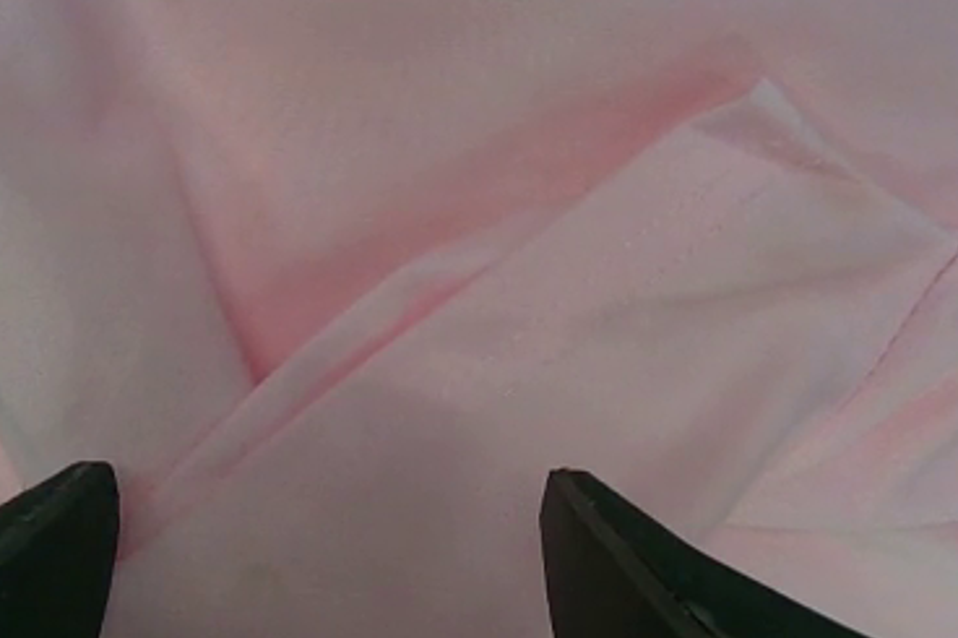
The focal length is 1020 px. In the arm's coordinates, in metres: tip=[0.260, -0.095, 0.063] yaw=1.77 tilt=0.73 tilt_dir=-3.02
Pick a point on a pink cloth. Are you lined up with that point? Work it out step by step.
Pink cloth: pixel (399, 332)
Where the gripper would land if it went straight down: (321, 458)
Gap right in the picture ~ 0.012 m
Gap up in the picture ~ 0.020 m
Picture right, in the arm's axes = (cos(yaw), sin(yaw)) = (cos(1.77), sin(1.77)) = (-0.198, 0.980)
Picture up, in the arm's axes = (-sin(yaw), cos(yaw)) = (-0.980, -0.198)
Move = gap right * picture right + gap up * picture up = 0.012 * (-0.198, 0.980) + 0.020 * (-0.980, -0.198) = (-0.022, 0.008) m
Goal = tip + move = (0.260, -0.095) + (-0.022, 0.008) = (0.238, -0.087) m
Length of the move = sqrt((-0.022)**2 + 0.008**2) = 0.023 m
Lined up (within 0.02 m)? 0.023 >= 0.02, so no
